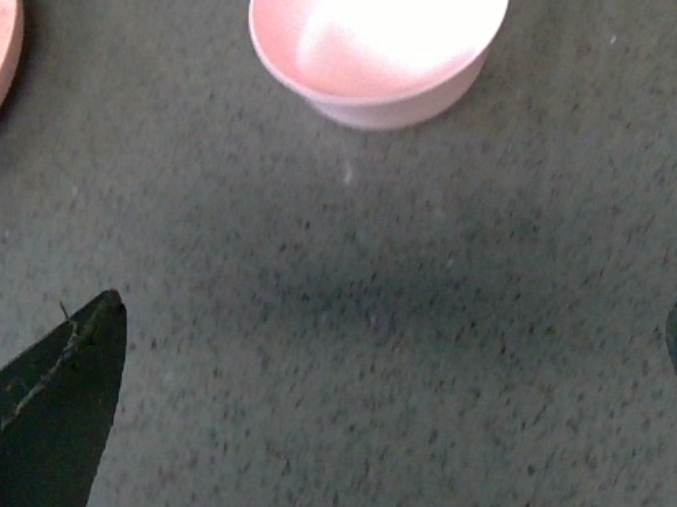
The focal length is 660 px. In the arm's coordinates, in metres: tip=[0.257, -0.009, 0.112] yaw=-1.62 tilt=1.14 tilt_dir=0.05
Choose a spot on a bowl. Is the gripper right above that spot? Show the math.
Bowl: pixel (378, 10)
Spot straight below the gripper: (453, 485)
Offset right in the picture ≈ -0.020 m
Offset up in the picture ≈ 0.226 m
Picture right, in the arm's axes = (cos(yaw), sin(yaw)) = (cos(-1.62), sin(-1.62)) = (-0.049, -0.999)
Picture up, in the arm's axes = (-sin(yaw), cos(yaw)) = (0.999, -0.049)
Move = offset right · picture right + offset up · picture up = -0.020 · (-0.049, -0.999) + 0.226 · (0.999, -0.049) = (0.227, 0.009) m
Target = tip + move = (0.257, -0.009) + (0.227, 0.009) = (0.484, 0.000) m
Distance to move = √(0.227² + 0.009²) = 0.227 m
Lined up (within 0.02 m)? 0.227 ≥ 0.02, so no
